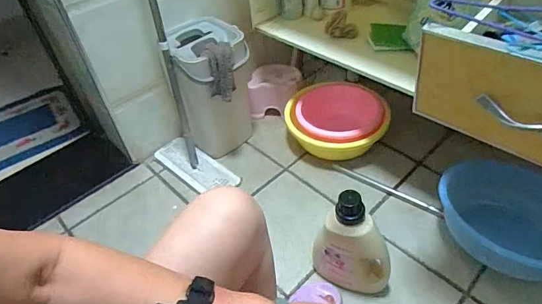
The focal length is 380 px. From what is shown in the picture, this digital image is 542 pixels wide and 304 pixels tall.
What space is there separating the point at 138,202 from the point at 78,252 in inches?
33.53

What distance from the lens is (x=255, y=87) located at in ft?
4.537

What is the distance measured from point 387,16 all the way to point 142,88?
80.3 centimetres

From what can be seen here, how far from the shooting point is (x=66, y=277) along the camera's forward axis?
345 mm

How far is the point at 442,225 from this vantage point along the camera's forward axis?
1.026 meters

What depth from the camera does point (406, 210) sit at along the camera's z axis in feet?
3.537

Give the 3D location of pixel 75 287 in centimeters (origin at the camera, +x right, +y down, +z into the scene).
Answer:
(-17.8, 12.3, 34.6)

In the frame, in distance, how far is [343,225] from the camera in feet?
2.562

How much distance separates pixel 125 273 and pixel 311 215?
75.3cm

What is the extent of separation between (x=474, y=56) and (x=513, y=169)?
2.050 feet

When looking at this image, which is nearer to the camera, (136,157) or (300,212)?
(300,212)

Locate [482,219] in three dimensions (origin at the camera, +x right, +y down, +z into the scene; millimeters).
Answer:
(576, 185, 1022)

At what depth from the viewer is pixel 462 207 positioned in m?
1.048

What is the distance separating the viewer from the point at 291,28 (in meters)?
1.186

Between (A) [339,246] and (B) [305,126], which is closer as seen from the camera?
(A) [339,246]

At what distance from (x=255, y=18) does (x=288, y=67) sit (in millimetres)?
264

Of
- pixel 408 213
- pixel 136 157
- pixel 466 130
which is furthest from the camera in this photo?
pixel 136 157

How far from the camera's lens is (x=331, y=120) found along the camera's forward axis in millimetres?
1357

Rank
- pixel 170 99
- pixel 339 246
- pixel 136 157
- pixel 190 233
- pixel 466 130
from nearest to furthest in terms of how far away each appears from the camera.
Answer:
pixel 190 233 < pixel 466 130 < pixel 339 246 < pixel 170 99 < pixel 136 157

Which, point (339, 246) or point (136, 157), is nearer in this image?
point (339, 246)

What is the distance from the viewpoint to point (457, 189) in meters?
1.052

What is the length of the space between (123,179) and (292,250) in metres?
0.638

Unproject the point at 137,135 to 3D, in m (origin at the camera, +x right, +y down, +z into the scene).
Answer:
(-0.452, -0.056, 1.288)
